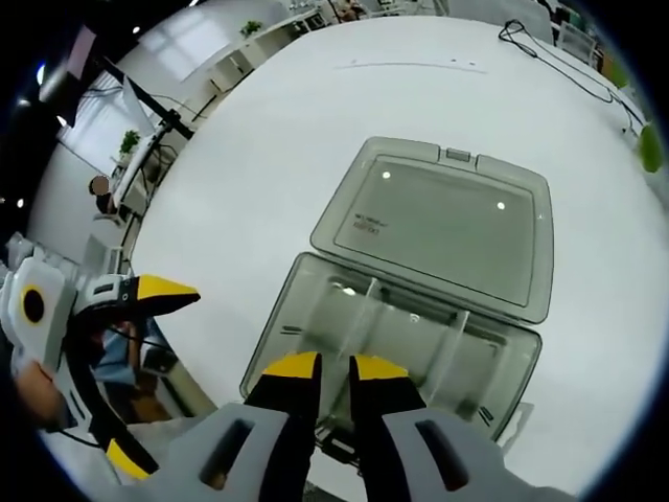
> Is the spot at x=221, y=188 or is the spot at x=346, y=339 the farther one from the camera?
the spot at x=221, y=188
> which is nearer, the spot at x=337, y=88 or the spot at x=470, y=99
the spot at x=470, y=99
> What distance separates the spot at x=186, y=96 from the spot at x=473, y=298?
5188 mm
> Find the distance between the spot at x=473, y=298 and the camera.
110 mm
